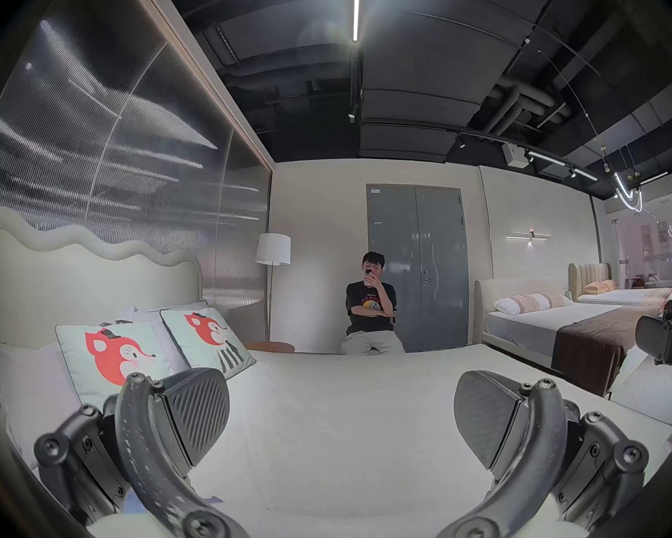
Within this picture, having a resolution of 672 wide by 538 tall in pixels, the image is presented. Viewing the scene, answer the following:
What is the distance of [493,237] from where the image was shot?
2.794 meters

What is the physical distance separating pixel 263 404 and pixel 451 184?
11.394 feet

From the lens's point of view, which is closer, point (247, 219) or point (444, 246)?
point (247, 219)

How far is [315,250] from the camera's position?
2.959 meters

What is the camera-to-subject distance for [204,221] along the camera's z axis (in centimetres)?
157.8

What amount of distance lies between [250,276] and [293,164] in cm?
183.7

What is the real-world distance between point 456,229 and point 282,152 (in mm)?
2926

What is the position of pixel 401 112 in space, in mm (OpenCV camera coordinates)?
(714, -1748, 2009)

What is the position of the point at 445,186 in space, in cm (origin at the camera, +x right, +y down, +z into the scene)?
(162.5, -124.0, 291.4)

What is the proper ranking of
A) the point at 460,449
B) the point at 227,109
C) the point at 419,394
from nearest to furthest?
the point at 460,449 < the point at 419,394 < the point at 227,109

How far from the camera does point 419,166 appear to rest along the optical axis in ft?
9.707

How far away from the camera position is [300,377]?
96.1 cm

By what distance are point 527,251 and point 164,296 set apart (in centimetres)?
445.5

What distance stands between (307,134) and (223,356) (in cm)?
340.4

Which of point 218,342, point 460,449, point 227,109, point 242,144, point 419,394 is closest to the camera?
point 460,449

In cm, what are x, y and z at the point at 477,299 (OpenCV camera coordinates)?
(198.0, 42.8, 267.6)

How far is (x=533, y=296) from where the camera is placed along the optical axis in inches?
88.05

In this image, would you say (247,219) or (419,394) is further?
(247,219)

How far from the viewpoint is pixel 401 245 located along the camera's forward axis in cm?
291.3

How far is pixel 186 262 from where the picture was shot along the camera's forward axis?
51.00 inches

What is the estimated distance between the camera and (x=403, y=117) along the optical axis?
6.850ft

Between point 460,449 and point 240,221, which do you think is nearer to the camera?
point 460,449

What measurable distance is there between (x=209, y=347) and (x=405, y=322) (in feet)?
8.250
